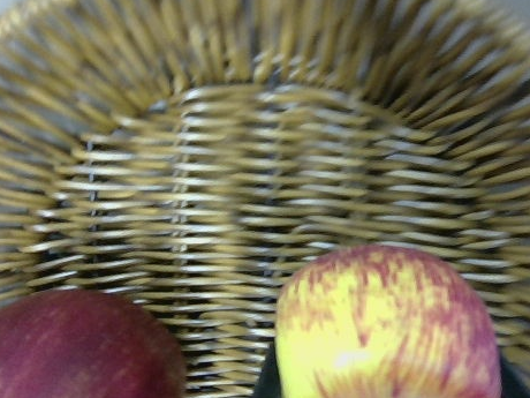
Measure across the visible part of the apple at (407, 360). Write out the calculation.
Real span ≈ 5.1 cm
Endpoints: (278, 360), (498, 360)
Span in the image = 498 − 278 = 220 px
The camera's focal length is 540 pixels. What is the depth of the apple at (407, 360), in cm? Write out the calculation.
Depth = focal length × real span / span in the image = 540 × 5.1 / 220 = 12.5 cm
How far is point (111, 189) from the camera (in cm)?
20.7
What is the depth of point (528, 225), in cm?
19.1
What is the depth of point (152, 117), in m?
0.202
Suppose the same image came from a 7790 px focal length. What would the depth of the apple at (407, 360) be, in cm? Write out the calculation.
Depth = focal length × real span / span in the image = 7790 × 5.1 / 220 = 180.6 cm
